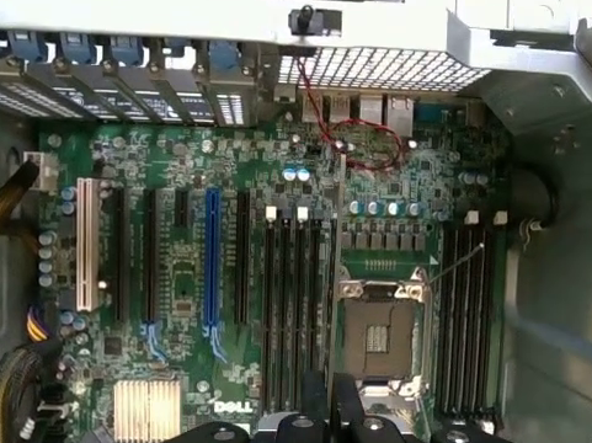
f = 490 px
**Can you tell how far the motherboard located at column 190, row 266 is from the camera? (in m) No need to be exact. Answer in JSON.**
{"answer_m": 0.33}

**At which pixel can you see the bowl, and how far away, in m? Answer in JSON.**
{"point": null, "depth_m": null}

